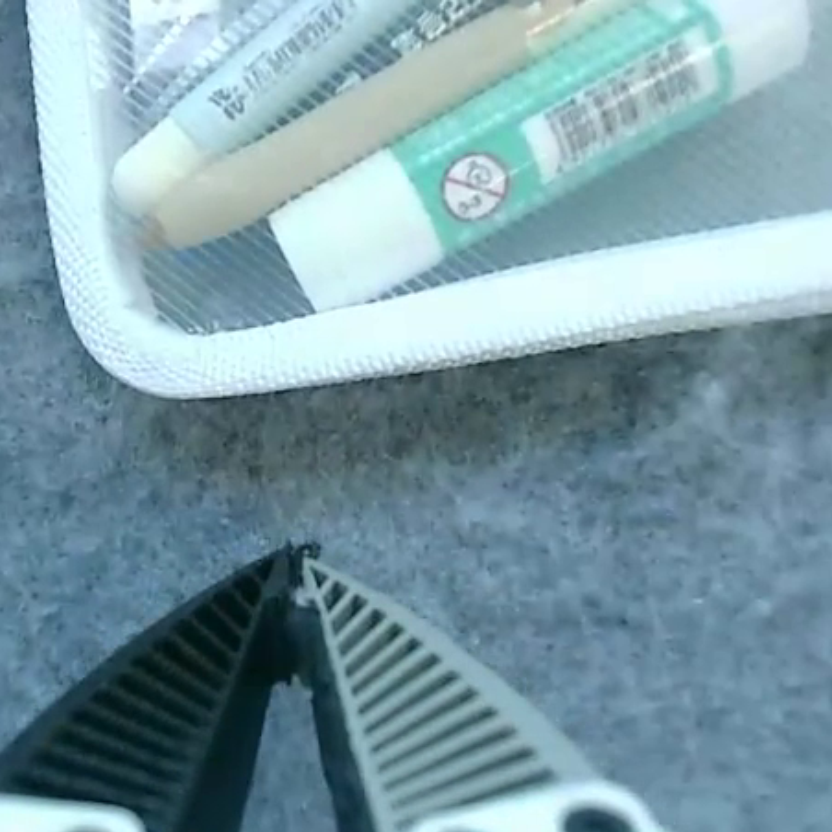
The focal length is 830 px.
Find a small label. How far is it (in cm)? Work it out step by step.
Position in the image: (645, 74)
Opposite edges: (420, 195), (720, 34)
Size in pixels = sqrt((720 - 420)^2 + (195 - 34)^2) = 340 px
True size: about 4.7 cm
Distance = focal length * true size / size in pixels = 830 * 4.7 / 340 = 11.5 cm
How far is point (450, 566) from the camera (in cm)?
13.6
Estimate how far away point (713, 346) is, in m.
0.131
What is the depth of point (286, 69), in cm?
12.9
